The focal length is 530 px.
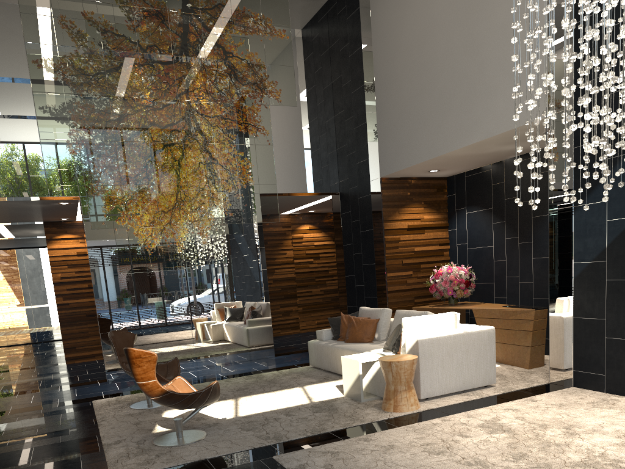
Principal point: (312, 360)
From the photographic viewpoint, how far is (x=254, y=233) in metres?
8.92

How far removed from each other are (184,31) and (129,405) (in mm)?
5151

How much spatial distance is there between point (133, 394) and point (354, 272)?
4.44 metres

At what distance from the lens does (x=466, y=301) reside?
28.8 ft

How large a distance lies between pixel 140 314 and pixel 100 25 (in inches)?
154

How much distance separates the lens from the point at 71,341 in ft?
34.7

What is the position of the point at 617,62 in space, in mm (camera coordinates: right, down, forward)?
(2712, -2648, 4672)

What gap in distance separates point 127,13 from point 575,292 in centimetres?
659

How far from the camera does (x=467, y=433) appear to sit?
172 inches

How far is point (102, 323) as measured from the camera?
808cm

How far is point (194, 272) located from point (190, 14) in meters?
3.59

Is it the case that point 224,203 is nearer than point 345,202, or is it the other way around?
point 224,203

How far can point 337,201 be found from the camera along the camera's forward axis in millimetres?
9604

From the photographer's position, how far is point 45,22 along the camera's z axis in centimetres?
654

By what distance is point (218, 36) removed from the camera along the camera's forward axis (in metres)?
7.42

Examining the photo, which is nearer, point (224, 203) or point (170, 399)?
point (170, 399)

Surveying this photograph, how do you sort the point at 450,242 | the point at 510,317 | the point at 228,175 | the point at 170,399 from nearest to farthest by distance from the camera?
the point at 170,399 < the point at 510,317 < the point at 228,175 < the point at 450,242

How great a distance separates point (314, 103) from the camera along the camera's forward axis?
9.10 m

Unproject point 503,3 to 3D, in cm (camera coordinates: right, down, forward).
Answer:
(207, -385, 568)

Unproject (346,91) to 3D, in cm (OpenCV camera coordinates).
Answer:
(58, -450, 879)

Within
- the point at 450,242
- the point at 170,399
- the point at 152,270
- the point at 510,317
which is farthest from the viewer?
the point at 450,242

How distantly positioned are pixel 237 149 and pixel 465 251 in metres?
3.95

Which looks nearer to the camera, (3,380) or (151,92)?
(151,92)
